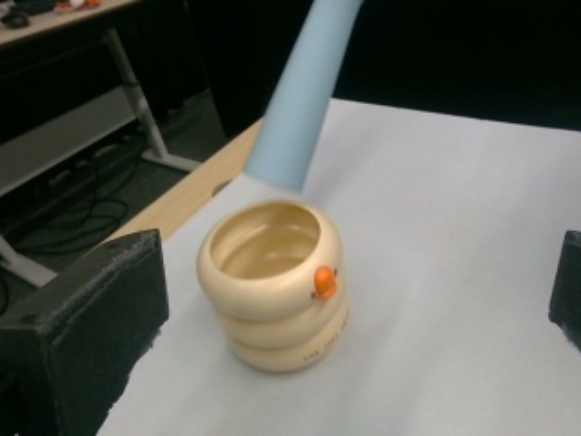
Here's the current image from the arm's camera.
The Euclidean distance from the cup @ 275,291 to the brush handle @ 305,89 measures 0.123 meters.
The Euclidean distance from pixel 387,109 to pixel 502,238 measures 0.311 meters.
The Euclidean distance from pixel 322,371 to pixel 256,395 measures 0.051 meters.
